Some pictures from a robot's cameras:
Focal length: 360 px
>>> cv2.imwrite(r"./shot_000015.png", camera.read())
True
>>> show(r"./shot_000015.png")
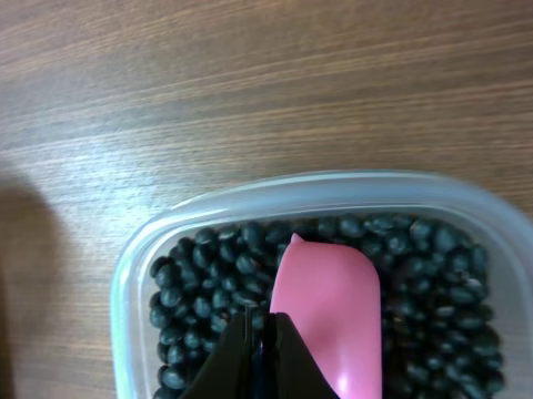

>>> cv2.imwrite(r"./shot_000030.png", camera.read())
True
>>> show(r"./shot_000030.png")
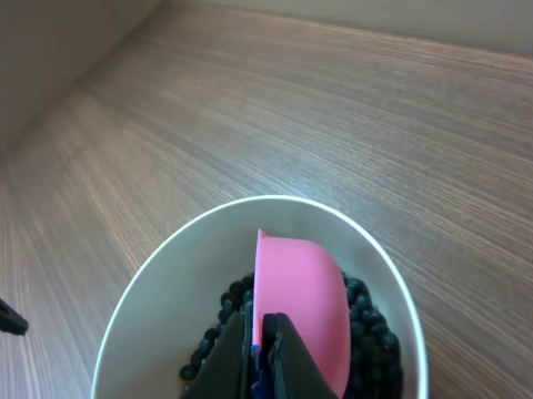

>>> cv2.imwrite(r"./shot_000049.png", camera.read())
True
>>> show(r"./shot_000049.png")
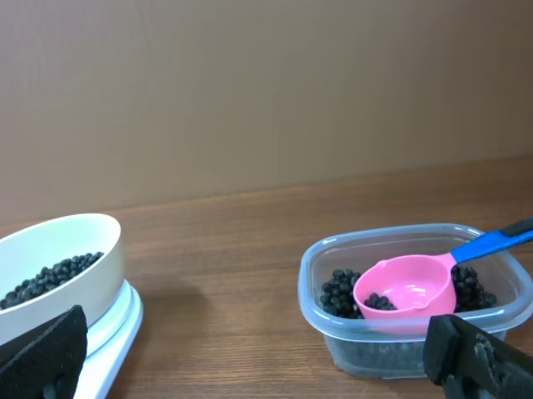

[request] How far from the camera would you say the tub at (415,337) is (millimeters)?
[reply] Roughly 235 millimetres
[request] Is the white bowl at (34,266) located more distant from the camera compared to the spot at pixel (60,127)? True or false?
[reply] False
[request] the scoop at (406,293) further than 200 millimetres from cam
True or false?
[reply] True
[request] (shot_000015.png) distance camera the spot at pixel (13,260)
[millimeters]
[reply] Roughly 262 millimetres
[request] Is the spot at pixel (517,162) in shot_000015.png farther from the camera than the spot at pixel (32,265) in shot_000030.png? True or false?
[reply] False
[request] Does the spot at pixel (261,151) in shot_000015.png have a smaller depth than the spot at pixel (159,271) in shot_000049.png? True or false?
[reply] True
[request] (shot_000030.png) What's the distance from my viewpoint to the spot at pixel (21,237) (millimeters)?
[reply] Roughly 503 millimetres
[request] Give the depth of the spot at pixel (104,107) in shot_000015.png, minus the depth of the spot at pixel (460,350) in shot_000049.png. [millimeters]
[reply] 154 millimetres
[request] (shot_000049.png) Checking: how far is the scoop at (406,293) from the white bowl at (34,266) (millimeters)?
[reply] Roughly 391 millimetres
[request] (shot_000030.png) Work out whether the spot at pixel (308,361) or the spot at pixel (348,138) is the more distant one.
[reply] The spot at pixel (348,138)
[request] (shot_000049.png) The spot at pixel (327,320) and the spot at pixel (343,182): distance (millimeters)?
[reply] Roughly 387 millimetres
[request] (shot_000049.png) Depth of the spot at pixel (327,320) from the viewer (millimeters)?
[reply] Roughly 249 millimetres
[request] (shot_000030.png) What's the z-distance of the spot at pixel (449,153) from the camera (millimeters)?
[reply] Roughly 287 millimetres
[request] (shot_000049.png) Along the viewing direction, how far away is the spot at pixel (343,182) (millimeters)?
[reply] Roughly 609 millimetres
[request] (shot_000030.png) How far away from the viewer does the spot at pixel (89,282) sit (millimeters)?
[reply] Roughly 387 millimetres
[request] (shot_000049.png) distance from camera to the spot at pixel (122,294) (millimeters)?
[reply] Roughly 363 millimetres
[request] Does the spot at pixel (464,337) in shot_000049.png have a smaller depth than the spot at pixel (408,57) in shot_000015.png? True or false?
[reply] True
